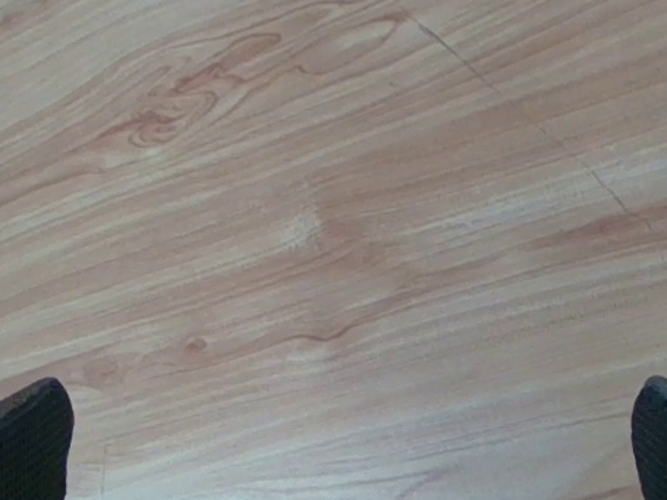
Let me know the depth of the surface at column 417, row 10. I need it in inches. Approx. 14.8 in
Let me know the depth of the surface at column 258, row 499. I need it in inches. Approx. 14.8 in
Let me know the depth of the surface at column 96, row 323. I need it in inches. Approx. 16.5 in
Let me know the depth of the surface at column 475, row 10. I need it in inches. Approx. 14.4 in
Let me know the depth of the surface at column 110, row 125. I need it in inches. Approx. 16.9 in
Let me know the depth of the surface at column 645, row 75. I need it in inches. Approx. 13.3 in
